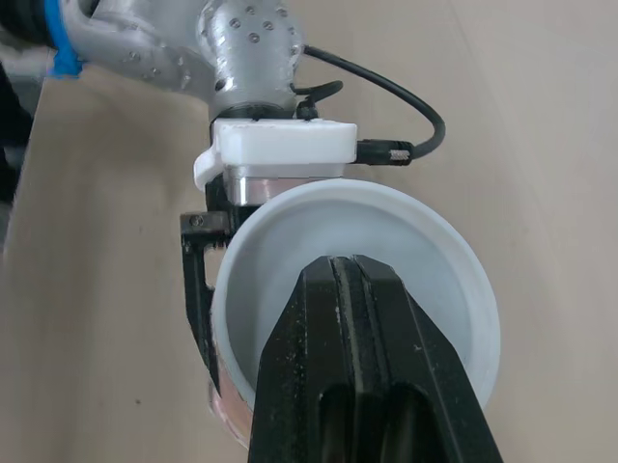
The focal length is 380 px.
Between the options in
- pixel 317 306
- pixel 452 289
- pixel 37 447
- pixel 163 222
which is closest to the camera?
pixel 317 306

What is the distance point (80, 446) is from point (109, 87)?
0.246m

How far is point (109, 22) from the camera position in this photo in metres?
0.190

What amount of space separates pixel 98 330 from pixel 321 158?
0.167 metres

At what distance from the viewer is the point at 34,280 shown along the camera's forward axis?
217 mm

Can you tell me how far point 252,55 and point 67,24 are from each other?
0.097 metres

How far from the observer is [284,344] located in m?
0.064

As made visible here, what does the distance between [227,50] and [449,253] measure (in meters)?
0.153

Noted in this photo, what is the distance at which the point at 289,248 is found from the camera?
0.331 ft

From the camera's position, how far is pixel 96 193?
0.247 metres

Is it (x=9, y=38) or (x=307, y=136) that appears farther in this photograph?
(x=9, y=38)

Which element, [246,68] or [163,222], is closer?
[246,68]

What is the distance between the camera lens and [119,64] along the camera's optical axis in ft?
0.675

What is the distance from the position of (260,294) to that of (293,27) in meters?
0.168

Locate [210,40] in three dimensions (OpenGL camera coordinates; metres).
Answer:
(-0.052, 0.099, -0.191)

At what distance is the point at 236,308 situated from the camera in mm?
93

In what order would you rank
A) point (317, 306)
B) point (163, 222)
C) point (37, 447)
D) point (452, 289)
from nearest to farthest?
1. point (317, 306)
2. point (452, 289)
3. point (37, 447)
4. point (163, 222)

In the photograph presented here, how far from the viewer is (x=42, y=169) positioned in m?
0.250

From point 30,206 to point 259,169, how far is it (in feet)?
0.627

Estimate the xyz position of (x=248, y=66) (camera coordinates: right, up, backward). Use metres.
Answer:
(-0.032, 0.084, -0.188)

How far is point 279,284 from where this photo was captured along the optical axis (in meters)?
0.100

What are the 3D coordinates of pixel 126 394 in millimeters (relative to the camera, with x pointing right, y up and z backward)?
(-98, -85, -197)

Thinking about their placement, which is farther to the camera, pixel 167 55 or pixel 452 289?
pixel 167 55
